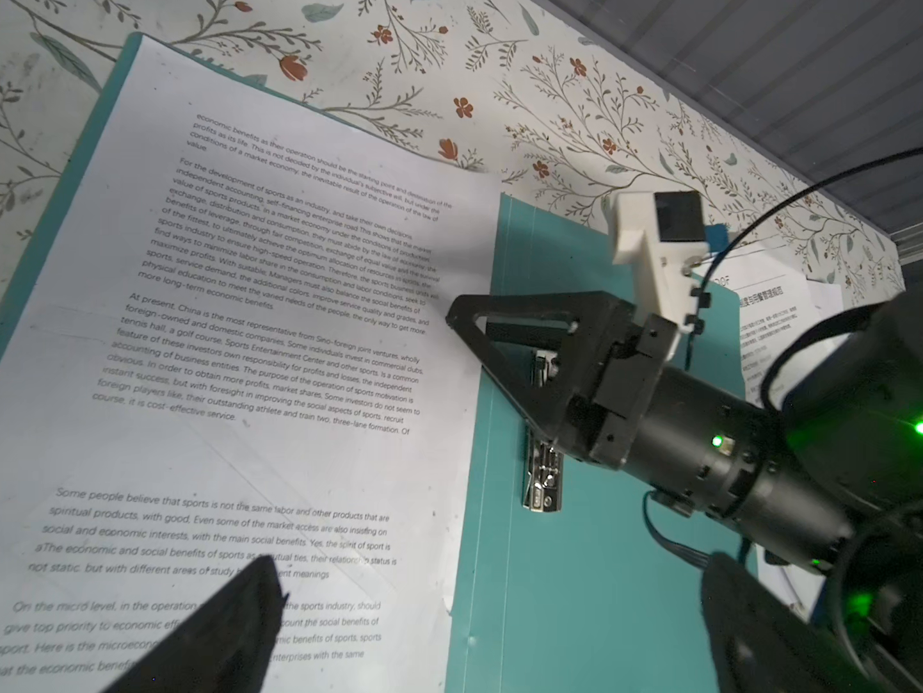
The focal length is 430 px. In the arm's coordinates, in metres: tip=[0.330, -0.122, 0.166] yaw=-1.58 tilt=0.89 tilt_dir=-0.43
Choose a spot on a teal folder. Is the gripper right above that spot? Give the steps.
Teal folder: at (576, 616)
Spot straight below the gripper: (352, 531)
Gap right in the picture ≈ 0.139 m
Gap up in the picture ≈ -0.052 m
Picture right, in the arm's axes = (cos(yaw), sin(yaw)) = (cos(-1.58), sin(-1.58)) = (-0.009, -1.000)
Picture up, in the arm's axes = (-sin(yaw), cos(yaw)) = (1.000, -0.009)
Move = gap right × picture right + gap up × picture up = 0.139 × (-0.009, -1.000) + (-0.052) × (1.000, -0.009) = (-0.053, -0.139) m
Goal = tip + move = (0.330, -0.122) + (-0.053, -0.139) = (0.277, -0.261) m
Length of the move = √((-0.053)² + (-0.139)²) = 0.149 m
Lined up (within 0.02 m)? 0.149 ≥ 0.02, so no
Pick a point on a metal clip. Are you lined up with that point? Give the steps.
Metal clip: at (542, 480)
Spot straight below the gripper: (352, 531)
Gap right in the picture ≈ 0.114 m
Gap up in the picture ≈ 0.023 m
Picture right, in the arm's axes = (cos(yaw), sin(yaw)) = (cos(-1.58), sin(-1.58)) = (-0.009, -1.000)
Picture up, in the arm's axes = (-sin(yaw), cos(yaw)) = (1.000, -0.009)
Move = gap right × picture right + gap up × picture up = 0.114 × (-0.009, -1.000) + 0.023 × (1.000, -0.009) = (0.022, -0.114) m
Goal = tip + move = (0.330, -0.122) + (0.022, -0.114) = (0.352, -0.236) m
Length of the move = √(0.022² + (-0.114)²) = 0.116 m
Lined up (within 0.02 m)? 0.116 ≥ 0.02, so no
